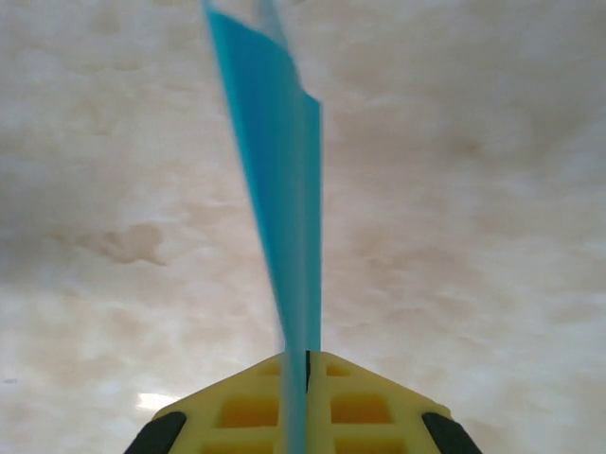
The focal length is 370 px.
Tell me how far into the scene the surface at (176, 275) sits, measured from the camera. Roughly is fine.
Approximately 24 cm.

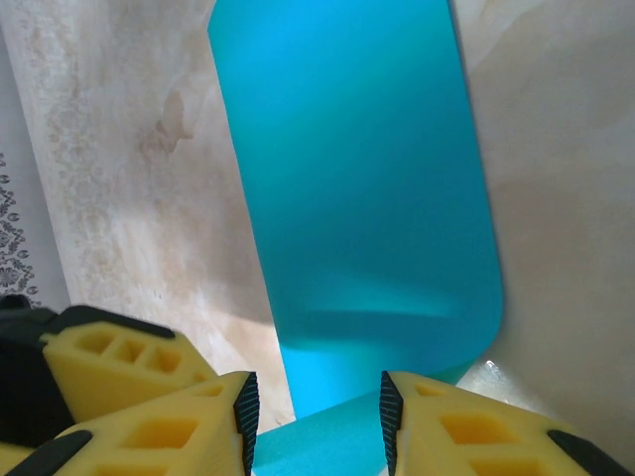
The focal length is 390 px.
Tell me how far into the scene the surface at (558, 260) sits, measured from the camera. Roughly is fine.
Approximately 8 cm.

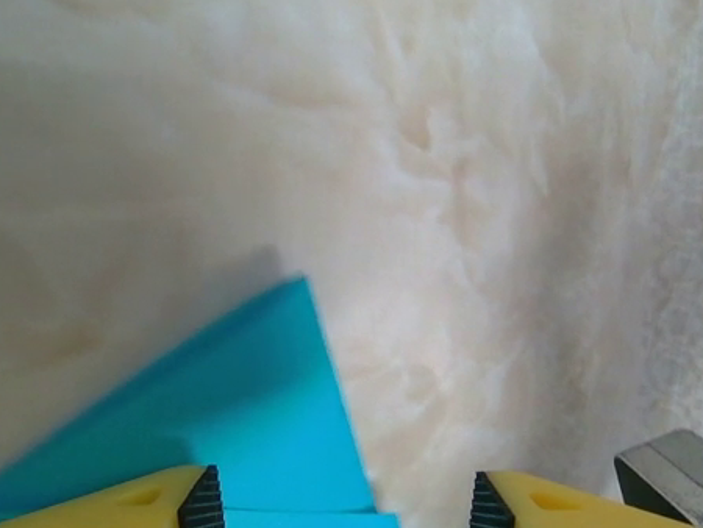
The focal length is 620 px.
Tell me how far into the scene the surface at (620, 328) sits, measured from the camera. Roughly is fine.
Approximately 27 cm.

